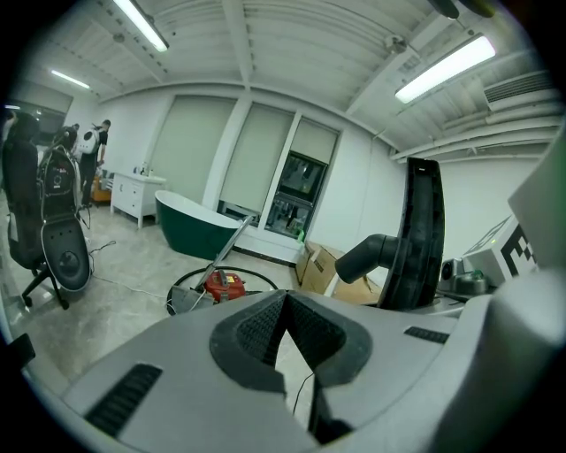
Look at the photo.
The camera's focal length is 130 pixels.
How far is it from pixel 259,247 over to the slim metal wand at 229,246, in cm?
144 cm
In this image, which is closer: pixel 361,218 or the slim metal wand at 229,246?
the slim metal wand at 229,246
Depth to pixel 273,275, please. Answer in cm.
178 cm
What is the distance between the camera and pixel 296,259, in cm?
218 cm
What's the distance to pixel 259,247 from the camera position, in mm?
2110 mm
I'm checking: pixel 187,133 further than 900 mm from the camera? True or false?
true
